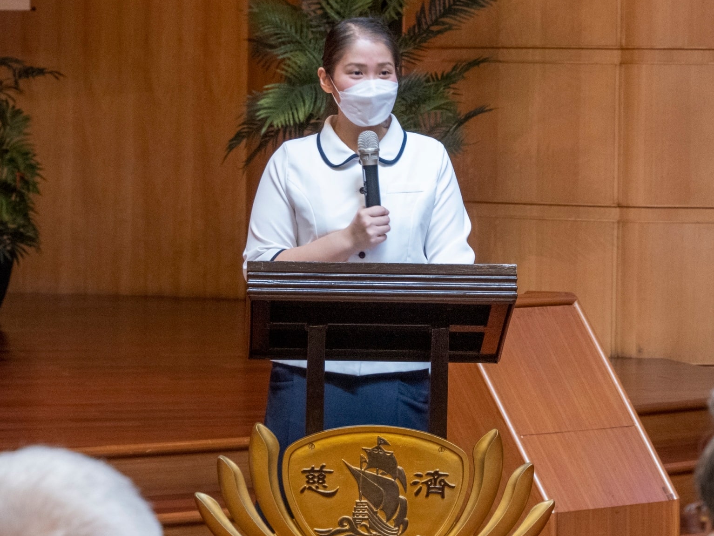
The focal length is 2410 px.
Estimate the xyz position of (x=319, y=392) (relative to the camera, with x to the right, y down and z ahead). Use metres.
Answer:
(-0.07, 0.21, 4.18)

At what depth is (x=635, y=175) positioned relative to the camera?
10584 mm

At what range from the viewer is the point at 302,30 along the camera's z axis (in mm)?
10520

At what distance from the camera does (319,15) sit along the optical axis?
10582mm

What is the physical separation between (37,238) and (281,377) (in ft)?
28.9

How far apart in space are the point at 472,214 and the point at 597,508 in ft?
13.4

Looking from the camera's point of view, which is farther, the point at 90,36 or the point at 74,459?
the point at 90,36

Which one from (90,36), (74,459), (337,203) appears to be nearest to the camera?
(74,459)

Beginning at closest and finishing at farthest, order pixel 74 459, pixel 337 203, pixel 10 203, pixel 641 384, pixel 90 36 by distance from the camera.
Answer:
pixel 74 459, pixel 337 203, pixel 641 384, pixel 10 203, pixel 90 36

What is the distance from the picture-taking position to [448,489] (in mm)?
4298

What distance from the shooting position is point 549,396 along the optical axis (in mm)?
7768

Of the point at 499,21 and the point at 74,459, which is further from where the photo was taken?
the point at 499,21

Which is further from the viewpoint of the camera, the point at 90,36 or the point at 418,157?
the point at 90,36

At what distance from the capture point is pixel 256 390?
980 cm

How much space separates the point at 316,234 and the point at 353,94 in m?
0.29

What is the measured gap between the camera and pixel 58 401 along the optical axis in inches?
357

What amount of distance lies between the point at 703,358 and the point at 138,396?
275cm

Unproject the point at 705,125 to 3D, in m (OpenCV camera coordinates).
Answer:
(1.52, -0.62, 10.54)

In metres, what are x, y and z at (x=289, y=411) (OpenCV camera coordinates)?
(-0.13, 0.28, 4.67)

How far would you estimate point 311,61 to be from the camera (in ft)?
33.9

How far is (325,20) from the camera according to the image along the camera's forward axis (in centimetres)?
1053

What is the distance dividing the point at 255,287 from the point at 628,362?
6774mm

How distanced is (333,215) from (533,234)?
622cm
